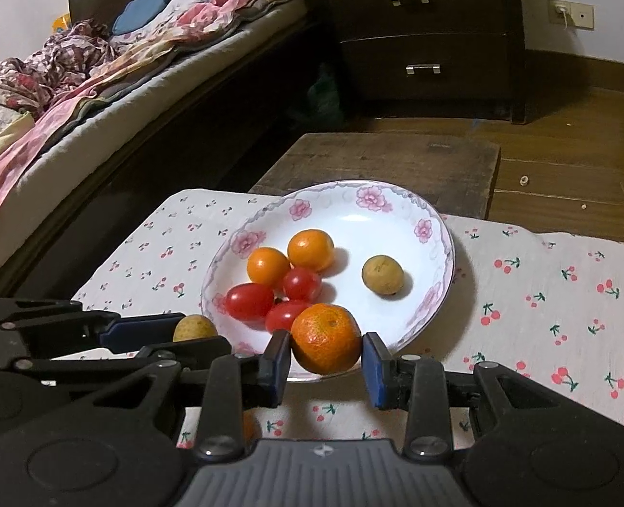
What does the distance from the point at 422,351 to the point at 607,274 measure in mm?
151

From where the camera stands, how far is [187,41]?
21.23 inches

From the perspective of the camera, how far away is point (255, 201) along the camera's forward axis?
1.272 ft

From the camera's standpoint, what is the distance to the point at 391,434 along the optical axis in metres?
0.184

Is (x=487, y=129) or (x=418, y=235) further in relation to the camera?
(x=487, y=129)

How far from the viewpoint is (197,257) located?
1.162ft

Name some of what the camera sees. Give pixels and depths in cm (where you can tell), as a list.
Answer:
- bed [79, 90]: 46.1 cm
- mandarin orange [326, 345]: 13.7 cm
- white flowered plate [435, 306]: 19.6 cm
- cherry-print cloth [584, 306]: 18.9 cm
- yellowish longan [194, 328]
- tan longan [382, 276]: 23.2 cm

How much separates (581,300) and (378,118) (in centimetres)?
93.3

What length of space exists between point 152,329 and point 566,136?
99.9 centimetres

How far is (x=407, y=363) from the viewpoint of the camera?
100 millimetres

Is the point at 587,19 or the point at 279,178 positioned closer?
the point at 279,178

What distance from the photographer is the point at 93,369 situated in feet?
0.362

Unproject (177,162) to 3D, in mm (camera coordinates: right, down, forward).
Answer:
(-224, -151, 555)

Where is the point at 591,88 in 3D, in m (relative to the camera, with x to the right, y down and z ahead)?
(0.966, -0.579, 0.863)

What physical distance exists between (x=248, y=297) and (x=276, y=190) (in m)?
0.203

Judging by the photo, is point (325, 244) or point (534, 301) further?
point (325, 244)

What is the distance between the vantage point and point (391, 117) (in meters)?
0.997

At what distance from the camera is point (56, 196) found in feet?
1.234
